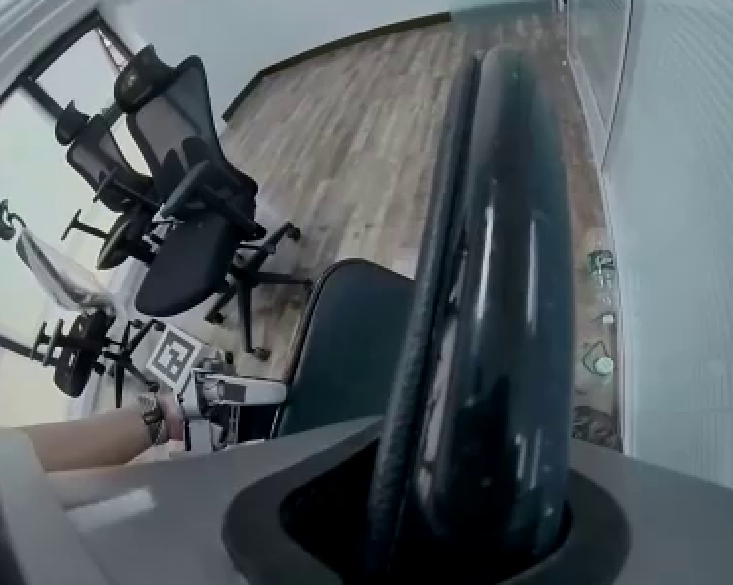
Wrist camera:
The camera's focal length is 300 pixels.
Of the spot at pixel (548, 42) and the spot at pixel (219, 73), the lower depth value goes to the spot at pixel (548, 42).
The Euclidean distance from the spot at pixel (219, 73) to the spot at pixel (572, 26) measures 2.91m.
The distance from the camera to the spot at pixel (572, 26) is 0.97m.
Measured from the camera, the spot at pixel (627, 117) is 0.56m away.
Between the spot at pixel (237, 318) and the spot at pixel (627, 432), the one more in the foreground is the spot at pixel (627, 432).
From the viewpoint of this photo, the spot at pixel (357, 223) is 1.32m away.
